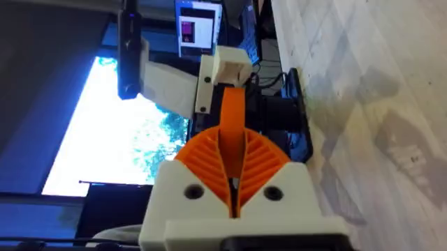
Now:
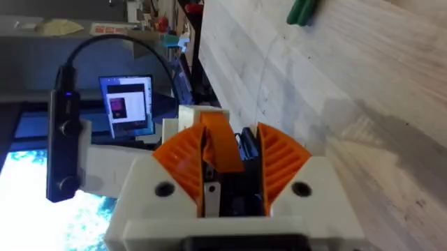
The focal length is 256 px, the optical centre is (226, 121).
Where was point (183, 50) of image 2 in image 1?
out of view
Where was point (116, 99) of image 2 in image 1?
[187, 22]
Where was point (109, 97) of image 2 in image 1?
[181, 19]
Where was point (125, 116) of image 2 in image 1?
[193, 40]
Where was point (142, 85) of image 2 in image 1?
[213, 12]
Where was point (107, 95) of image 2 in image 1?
[179, 17]
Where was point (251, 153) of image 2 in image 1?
[291, 93]
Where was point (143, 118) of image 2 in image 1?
[209, 46]
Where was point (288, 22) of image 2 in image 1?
out of view
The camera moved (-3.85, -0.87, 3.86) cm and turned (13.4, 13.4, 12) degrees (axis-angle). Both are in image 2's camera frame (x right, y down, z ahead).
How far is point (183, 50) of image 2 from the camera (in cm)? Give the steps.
Match in image 1: out of view, so can't triangulate
Depth ≈ 119.7 cm
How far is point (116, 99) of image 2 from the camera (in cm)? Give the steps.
Match in image 1: (187, 22)
Lens distortion: small
With the camera's turn undone = (187, 22) rotated by (-13.4, -13.4, -12) degrees = (112, 98)
Disparity in x = 112 − 116 = -4 px, too small to triangulate
Depth ≈ 136.2 cm
